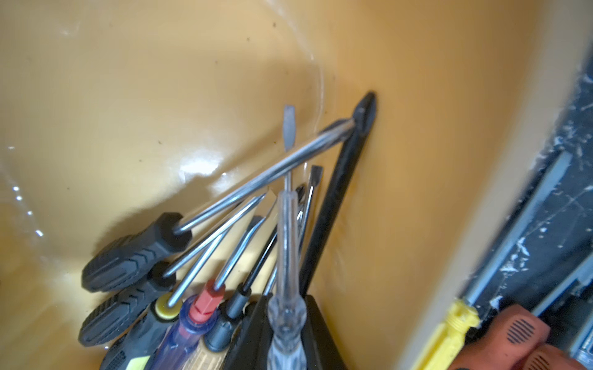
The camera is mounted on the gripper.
[request] Is the black-handled screwdriver at 114,315 positioned less than 6.7 centimeters from the arm's fingertips?
[reply] No
